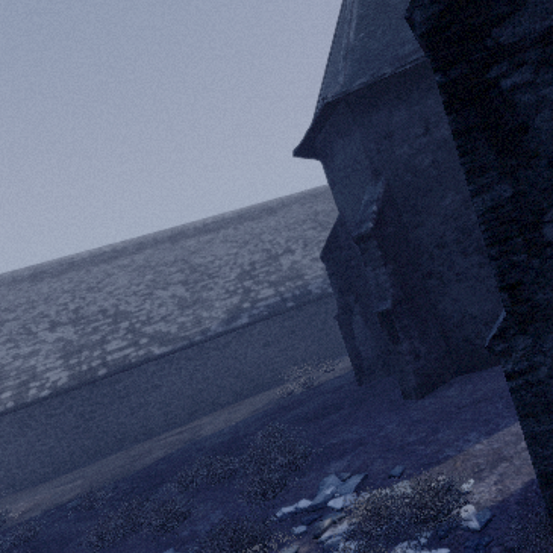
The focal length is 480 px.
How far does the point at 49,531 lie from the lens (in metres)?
11.9

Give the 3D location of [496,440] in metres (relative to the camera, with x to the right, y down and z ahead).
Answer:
(3.43, 2.55, 7.02)

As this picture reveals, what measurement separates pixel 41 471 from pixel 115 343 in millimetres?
5285

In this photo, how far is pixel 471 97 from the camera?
3.71 metres

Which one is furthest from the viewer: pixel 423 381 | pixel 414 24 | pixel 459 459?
pixel 423 381

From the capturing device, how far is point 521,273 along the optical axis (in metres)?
3.65

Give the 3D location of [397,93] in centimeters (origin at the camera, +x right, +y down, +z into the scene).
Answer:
(292, -432, 1122)

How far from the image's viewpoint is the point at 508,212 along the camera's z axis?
3.66m

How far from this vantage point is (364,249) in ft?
37.2

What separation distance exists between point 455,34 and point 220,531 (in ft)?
23.1

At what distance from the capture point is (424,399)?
34.4 feet

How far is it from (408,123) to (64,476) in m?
16.5

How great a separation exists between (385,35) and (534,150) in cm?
954

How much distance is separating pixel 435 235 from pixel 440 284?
3.84ft

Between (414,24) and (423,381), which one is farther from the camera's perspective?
(423,381)

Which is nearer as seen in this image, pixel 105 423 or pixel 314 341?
pixel 105 423

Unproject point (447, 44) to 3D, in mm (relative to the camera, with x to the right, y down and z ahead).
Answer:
(1388, -1855, 3754)

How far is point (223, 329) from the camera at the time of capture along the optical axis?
21119 mm

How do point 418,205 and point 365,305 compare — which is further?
point 365,305

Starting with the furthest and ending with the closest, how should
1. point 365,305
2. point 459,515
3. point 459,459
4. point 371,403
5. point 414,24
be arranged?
point 365,305 > point 371,403 > point 459,459 > point 459,515 > point 414,24

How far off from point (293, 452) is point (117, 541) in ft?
11.6

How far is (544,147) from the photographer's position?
351 cm

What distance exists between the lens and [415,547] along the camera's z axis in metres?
4.70
